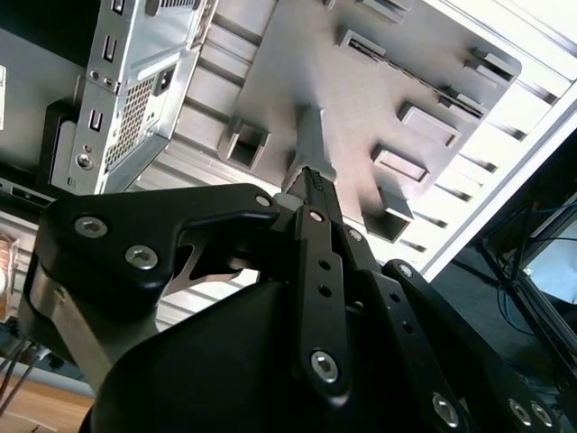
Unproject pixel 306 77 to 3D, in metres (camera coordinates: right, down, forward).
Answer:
(0.017, -0.124, 0.324)

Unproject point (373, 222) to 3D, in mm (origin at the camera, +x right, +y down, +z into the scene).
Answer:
(93, 9, 387)

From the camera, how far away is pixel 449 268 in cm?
143.5

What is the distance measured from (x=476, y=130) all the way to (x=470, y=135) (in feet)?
0.036

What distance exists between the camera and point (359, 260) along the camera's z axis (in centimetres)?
11.4

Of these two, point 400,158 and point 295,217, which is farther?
point 400,158

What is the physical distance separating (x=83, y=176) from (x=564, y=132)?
1.369 feet

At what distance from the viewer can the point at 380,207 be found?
0.392 metres

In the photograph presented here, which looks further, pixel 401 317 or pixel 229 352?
pixel 401 317

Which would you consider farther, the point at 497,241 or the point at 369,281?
the point at 497,241

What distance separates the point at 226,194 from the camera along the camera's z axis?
0.370 ft

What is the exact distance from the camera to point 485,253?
49.06 inches

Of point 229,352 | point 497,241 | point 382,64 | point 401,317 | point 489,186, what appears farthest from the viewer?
point 497,241

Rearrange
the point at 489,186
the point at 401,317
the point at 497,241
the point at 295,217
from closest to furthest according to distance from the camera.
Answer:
the point at 401,317, the point at 295,217, the point at 489,186, the point at 497,241

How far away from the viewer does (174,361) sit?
0.062 metres

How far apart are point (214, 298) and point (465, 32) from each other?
1.338 ft

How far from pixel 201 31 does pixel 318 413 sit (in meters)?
0.307

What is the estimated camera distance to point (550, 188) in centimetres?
115.3

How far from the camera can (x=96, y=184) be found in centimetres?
20.2

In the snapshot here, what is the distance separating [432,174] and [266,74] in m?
0.194

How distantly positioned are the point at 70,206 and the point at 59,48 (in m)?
0.153

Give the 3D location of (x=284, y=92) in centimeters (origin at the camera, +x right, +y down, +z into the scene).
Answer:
(-0.3, -11.3, 33.2)

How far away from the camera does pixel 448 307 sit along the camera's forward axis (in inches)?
4.32
